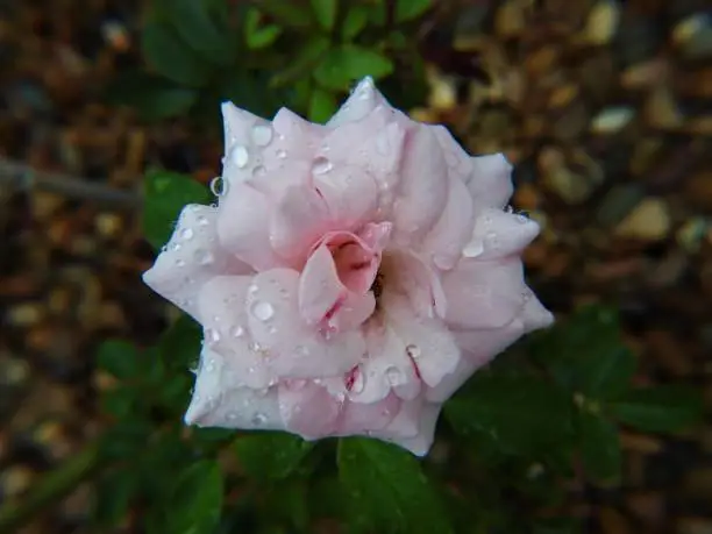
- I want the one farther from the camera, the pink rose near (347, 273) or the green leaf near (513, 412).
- The green leaf
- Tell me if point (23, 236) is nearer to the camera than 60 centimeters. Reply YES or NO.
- YES
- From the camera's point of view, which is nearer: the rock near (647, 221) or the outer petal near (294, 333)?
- The outer petal
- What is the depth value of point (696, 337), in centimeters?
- 32.8 centimeters
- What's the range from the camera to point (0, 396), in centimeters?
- 35.4 centimeters
